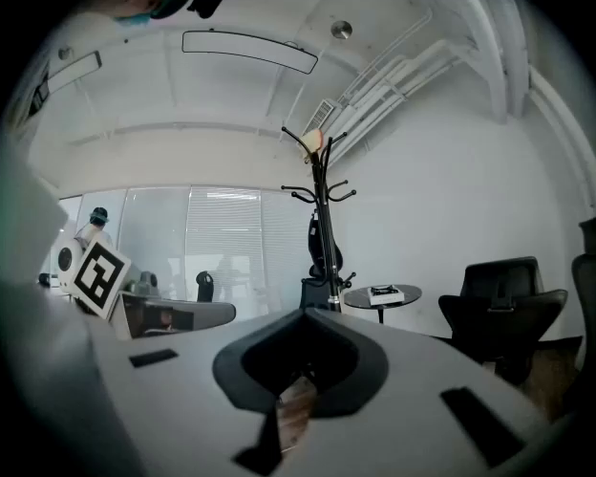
What is the distance between the camera and the coat stand @ (x=324, y=215)? Answer: 1.8 feet.
Estimate, in the real 3D scene, the distance from the coat stand @ (x=324, y=215) to the surface at (x=410, y=211). Answer: 4.8 feet.
What's the distance between the surface at (x=415, y=216) and the surface at (x=182, y=289)? Answer: 9.6 feet.
Which is the more faraway one, the surface at (x=358, y=204) or the surface at (x=317, y=110)? Answer: The surface at (x=358, y=204).
